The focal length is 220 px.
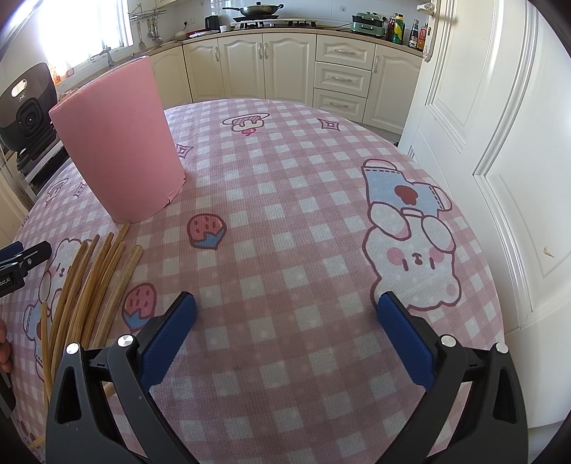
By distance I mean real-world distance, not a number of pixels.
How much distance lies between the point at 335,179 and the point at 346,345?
0.386 feet

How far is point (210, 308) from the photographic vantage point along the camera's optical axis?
0.356ft

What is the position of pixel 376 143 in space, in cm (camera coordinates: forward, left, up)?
(19.9, -9.1, 8.9)

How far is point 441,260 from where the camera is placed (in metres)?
0.121

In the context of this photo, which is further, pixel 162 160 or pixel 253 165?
pixel 253 165

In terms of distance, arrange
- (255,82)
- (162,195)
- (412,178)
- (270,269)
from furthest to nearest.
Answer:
(255,82) → (412,178) → (162,195) → (270,269)

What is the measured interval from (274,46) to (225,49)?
422 millimetres

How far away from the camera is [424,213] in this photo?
145 millimetres

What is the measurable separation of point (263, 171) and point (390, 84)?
1.554 meters

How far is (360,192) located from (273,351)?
0.402 feet

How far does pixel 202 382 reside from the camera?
8.5 cm

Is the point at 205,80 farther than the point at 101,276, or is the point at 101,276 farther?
the point at 205,80

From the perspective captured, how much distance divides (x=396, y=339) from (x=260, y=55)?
6.021ft

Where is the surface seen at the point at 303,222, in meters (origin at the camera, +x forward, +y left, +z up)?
(0.141, -0.011, 0.006)

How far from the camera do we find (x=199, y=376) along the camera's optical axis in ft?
0.284

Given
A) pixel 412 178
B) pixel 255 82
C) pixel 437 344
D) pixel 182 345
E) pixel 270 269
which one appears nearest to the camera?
pixel 437 344

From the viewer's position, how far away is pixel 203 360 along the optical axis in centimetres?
9.2

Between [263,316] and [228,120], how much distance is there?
219mm

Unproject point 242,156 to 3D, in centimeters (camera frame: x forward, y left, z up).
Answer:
(18.5, 3.7, 6.6)

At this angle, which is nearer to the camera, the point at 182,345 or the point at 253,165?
the point at 182,345

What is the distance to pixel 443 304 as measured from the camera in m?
0.104

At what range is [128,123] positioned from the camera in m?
0.095

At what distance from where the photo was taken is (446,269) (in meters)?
0.118
